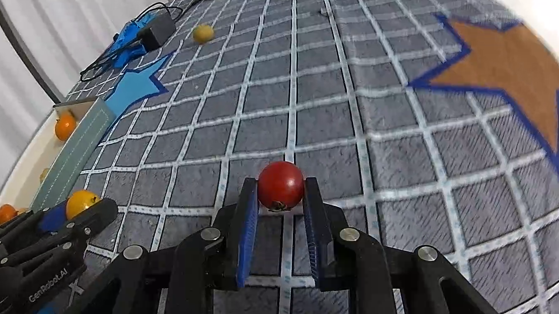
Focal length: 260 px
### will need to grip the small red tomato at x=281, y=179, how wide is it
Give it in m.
0.021 metres.

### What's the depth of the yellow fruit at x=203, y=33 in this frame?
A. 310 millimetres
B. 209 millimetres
A

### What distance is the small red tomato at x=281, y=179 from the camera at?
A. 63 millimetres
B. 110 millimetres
B

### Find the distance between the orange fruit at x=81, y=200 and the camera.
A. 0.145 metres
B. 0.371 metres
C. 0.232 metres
A

